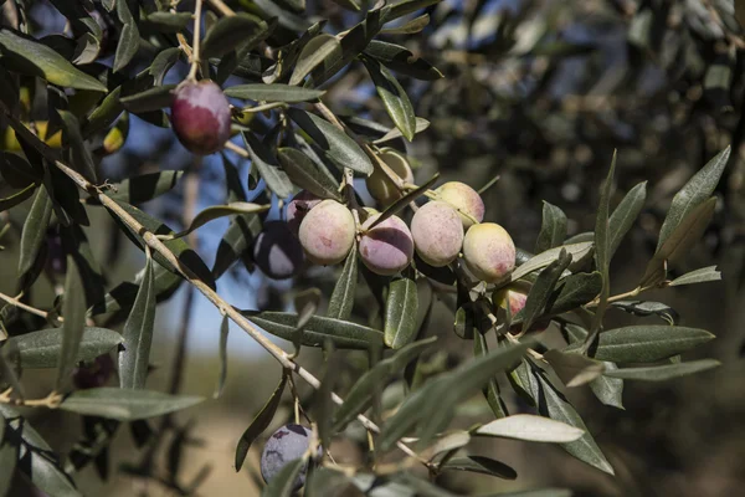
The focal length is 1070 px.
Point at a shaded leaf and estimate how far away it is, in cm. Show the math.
Position in the image: (647, 343)
Edges: (565, 351), (713, 336)
Span in pixels = √((713 - 565)² + (351 - 336)²) = 149 px
Real span ≈ 4.9 cm
Distance from the camera = focal length × real span / span in pixels = 1070 × 4.9 / 149 = 35.2 cm
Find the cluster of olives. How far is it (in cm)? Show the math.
Position in the image: (388, 236)
Edges: (256, 241), (509, 236)
Span in pixels = √((509 - 256)² + (241 - 236)²) = 253 px
Real span ≈ 8.3 cm
Distance from the camera = focal length × real span / span in pixels = 1070 × 8.3 / 253 = 35.1 cm
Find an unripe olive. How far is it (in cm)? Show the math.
Position in the image: (200, 117)
Edges: (194, 82), (209, 154)
Span in pixels = √((209 - 194)² + (154 - 82)²) = 74 px
Real span ≈ 2.2 cm
Distance from the camera = focal length × real span / span in pixels = 1070 × 2.2 / 74 = 31.8 cm
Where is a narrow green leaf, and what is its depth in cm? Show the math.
Position in the image: (604, 247)
Edges: (589, 344), (614, 150)
Span in pixels = √((614 - 589)² + (344 - 150)²) = 196 px
Real span ≈ 6.2 cm
Distance from the camera = focal length × real span / span in pixels = 1070 × 6.2 / 196 = 33.8 cm
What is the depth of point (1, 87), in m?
0.360
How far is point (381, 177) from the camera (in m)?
0.386
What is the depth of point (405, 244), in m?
0.353
